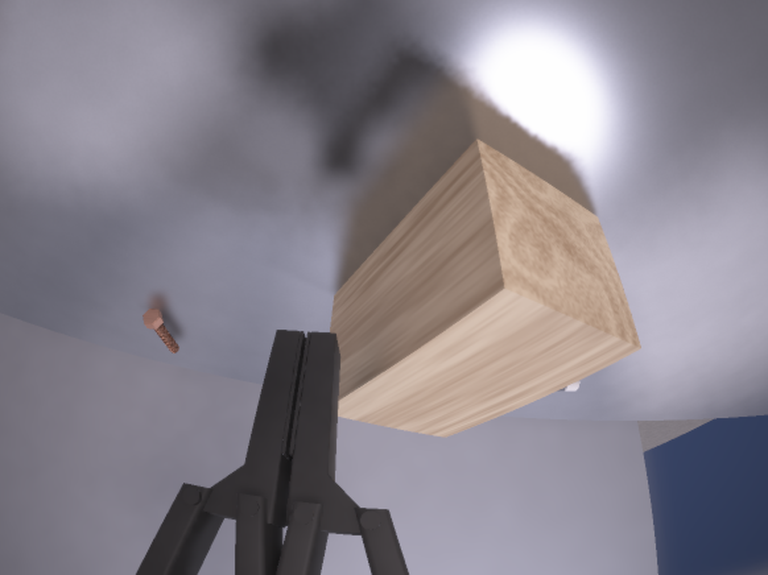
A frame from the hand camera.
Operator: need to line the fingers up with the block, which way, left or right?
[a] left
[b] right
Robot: [b]
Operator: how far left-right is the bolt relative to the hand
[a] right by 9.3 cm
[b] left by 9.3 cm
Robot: [b]
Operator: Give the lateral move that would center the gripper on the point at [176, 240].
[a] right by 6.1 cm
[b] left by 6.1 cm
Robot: [b]
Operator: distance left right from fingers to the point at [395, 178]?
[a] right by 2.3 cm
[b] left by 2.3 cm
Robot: [a]
